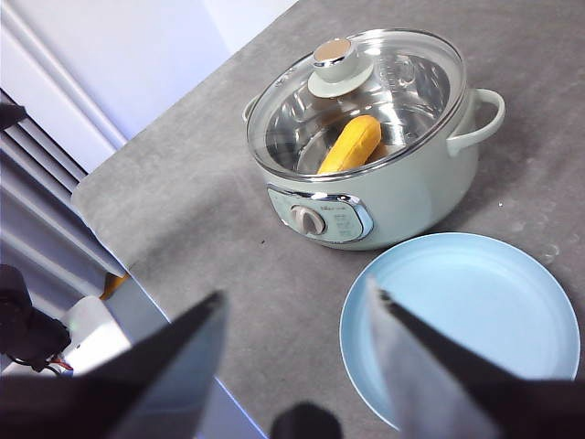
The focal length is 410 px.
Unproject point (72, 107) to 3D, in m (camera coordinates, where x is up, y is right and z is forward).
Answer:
(0.367, -0.753, 1.375)

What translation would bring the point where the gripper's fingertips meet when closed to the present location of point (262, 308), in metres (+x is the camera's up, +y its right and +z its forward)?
(-0.080, -0.043, 0.350)

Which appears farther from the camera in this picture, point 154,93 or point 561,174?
point 154,93

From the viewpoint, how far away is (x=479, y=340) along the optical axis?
1.209ft

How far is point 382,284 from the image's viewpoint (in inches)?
17.09

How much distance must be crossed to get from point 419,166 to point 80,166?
1.416 m

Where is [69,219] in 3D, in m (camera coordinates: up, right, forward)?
(-0.004, -0.848, 1.528)

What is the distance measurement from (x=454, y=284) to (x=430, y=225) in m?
0.066

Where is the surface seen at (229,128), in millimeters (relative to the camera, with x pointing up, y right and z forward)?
(166, -129, 763)

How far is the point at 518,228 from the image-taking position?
426 millimetres

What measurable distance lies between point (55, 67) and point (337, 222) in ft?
4.227

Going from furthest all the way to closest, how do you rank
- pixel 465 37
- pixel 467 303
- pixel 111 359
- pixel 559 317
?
1. pixel 465 37
2. pixel 467 303
3. pixel 559 317
4. pixel 111 359

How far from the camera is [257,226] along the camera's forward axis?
57.4 centimetres

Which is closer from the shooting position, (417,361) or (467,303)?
(417,361)

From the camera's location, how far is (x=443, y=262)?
16.73 inches

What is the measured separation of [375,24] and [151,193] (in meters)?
0.532

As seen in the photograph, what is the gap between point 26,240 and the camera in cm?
145.2

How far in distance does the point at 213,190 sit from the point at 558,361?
50.4cm

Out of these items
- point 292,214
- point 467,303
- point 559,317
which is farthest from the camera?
point 292,214

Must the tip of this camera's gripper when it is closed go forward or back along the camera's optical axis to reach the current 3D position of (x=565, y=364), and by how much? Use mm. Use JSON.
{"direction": "forward", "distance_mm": 193}

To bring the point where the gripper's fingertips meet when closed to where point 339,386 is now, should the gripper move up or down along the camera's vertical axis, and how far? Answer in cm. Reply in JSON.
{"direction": "down", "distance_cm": 13.5}

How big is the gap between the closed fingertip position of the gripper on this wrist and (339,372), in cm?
30.0

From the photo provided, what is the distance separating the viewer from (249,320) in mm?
480

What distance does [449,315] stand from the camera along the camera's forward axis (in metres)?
0.392

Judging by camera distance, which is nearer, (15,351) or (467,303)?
(467,303)

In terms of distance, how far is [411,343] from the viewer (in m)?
0.095

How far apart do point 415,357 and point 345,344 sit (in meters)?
0.320
